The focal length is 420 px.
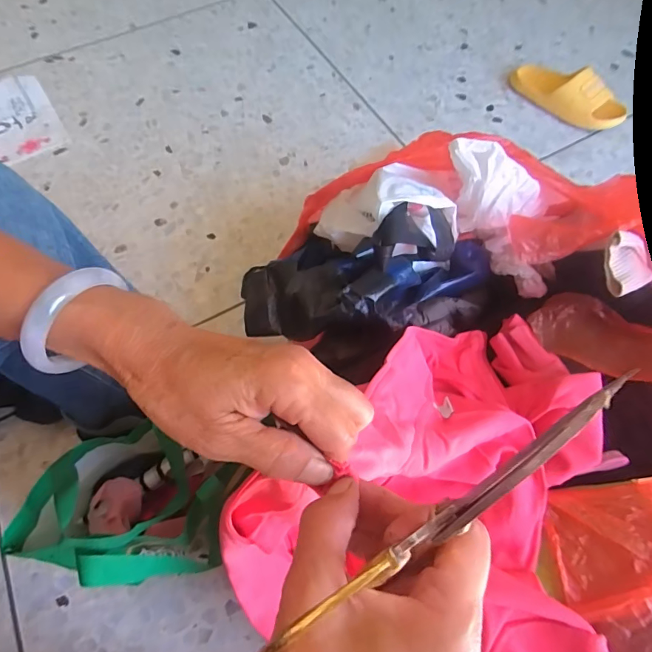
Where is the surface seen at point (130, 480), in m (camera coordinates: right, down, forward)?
(-0.236, 0.187, 0.511)

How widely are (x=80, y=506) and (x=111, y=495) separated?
40 mm

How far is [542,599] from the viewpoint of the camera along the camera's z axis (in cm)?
36.3

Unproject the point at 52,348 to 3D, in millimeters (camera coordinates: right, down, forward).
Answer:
(-139, 11, 215)

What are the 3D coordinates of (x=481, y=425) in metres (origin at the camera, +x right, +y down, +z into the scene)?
(0.139, 0.089, 0.378)

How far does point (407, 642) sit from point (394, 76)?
112.1 cm

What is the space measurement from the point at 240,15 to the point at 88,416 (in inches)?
43.89

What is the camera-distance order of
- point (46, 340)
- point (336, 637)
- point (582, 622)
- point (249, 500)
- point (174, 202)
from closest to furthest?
1. point (336, 637)
2. point (46, 340)
3. point (249, 500)
4. point (582, 622)
5. point (174, 202)

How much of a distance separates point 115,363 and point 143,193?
0.773 m

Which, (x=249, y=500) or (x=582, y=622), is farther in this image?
(x=582, y=622)

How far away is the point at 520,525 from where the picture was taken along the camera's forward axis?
1.374 feet

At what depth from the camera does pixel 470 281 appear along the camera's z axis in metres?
0.512

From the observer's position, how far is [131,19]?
1158mm

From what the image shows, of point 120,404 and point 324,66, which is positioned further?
point 324,66

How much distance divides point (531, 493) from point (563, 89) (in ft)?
2.916

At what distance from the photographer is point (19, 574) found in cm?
56.6

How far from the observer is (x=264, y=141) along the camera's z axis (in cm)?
92.9

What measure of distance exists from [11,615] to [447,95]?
1.213m

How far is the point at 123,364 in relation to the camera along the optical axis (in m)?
0.203

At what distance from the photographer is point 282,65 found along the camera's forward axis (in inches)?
41.45

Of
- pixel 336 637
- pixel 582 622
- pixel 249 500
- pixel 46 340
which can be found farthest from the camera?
pixel 582 622

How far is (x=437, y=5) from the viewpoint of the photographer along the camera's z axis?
112.9 cm

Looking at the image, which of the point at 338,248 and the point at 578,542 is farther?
the point at 338,248
